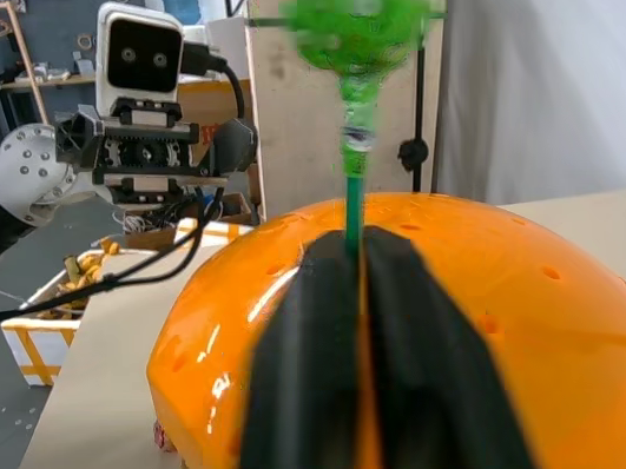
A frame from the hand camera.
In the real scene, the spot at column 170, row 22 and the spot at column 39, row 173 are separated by 14.6 cm, point to point.
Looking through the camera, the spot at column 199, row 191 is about 30.1 cm away.
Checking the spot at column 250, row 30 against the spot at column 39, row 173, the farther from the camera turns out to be the spot at column 250, row 30.
